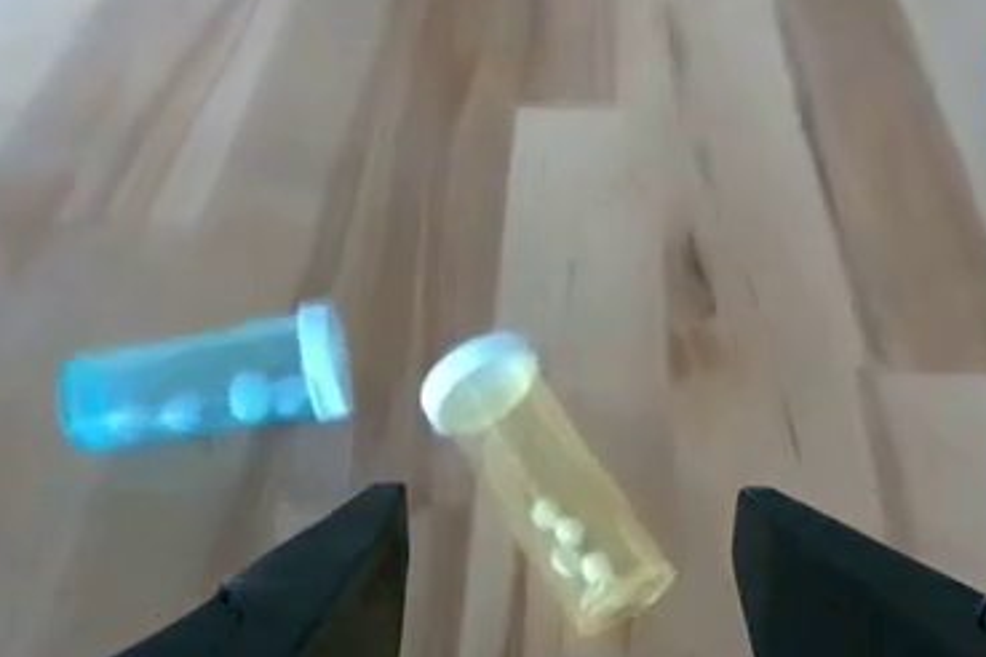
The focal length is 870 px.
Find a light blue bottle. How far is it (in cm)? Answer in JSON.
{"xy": [204, 385], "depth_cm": 20.0}
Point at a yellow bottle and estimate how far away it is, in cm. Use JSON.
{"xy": [549, 484], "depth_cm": 19.2}
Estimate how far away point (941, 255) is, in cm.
22.8
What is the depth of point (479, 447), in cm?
19.9
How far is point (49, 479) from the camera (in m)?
0.201
